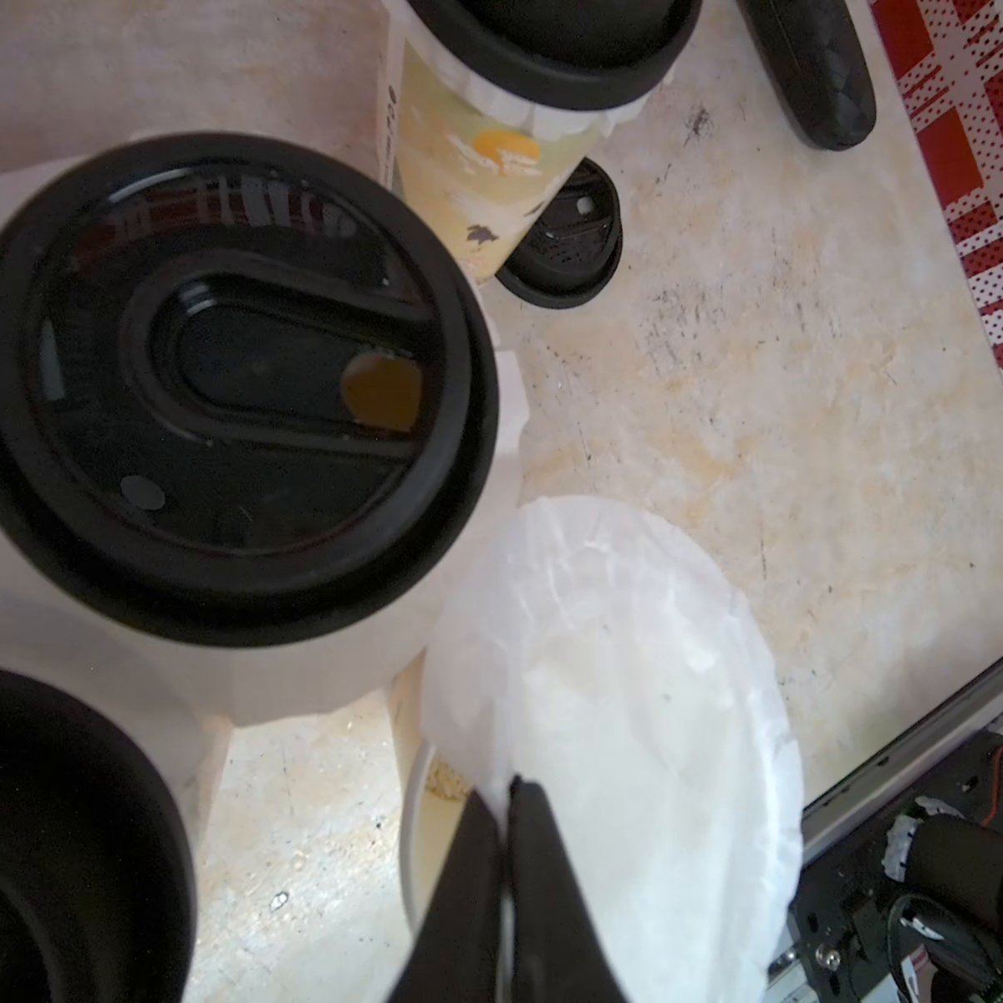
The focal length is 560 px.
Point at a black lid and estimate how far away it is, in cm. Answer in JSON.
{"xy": [228, 391], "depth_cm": 9.0}
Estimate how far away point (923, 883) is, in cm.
31.1
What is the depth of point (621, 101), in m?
0.144
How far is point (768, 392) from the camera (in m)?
0.368
